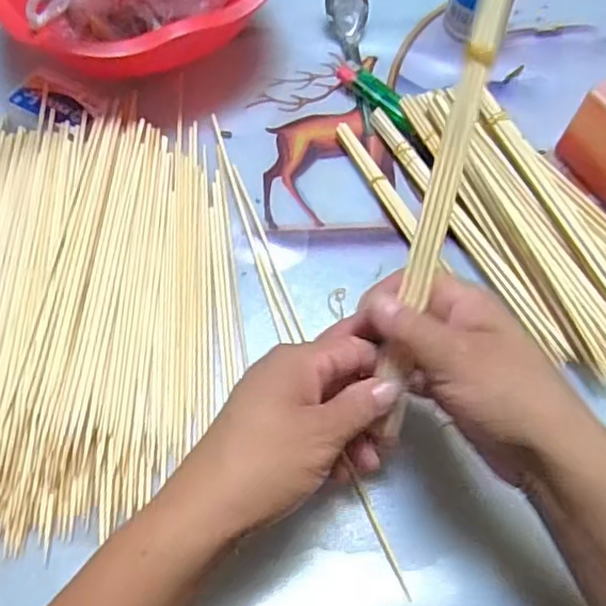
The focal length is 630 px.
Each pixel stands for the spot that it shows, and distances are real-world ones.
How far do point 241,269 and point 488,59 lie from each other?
8.70 inches

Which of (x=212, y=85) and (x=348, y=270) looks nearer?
(x=348, y=270)

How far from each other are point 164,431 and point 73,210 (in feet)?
0.579

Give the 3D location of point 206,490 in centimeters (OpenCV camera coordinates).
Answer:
(-4.2, 8.1, 27.3)

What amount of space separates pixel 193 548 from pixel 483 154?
0.365 metres

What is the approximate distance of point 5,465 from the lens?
14.82 inches

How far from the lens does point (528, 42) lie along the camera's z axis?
0.589 metres

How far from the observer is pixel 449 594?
1.214ft

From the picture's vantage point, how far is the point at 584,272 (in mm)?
447

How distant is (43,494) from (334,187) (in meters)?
0.304

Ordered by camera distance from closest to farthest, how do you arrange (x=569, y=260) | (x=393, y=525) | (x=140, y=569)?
(x=140, y=569) → (x=393, y=525) → (x=569, y=260)

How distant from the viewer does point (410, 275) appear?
34.2 cm

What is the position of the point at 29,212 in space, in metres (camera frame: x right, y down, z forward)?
(-0.198, -0.065, 0.450)

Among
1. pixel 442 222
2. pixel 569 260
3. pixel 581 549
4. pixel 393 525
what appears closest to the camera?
pixel 581 549

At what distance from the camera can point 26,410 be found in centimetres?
38.7

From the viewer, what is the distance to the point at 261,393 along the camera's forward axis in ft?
0.985

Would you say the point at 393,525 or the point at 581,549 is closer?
the point at 581,549

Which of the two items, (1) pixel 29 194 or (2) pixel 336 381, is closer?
(2) pixel 336 381

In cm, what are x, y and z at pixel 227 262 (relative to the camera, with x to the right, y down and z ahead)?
(-5.6, -3.0, 46.3)

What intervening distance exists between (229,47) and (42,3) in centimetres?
17.7

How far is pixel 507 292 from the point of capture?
457 millimetres

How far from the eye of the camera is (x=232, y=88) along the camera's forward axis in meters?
0.545

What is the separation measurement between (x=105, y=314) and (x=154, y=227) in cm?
8.0
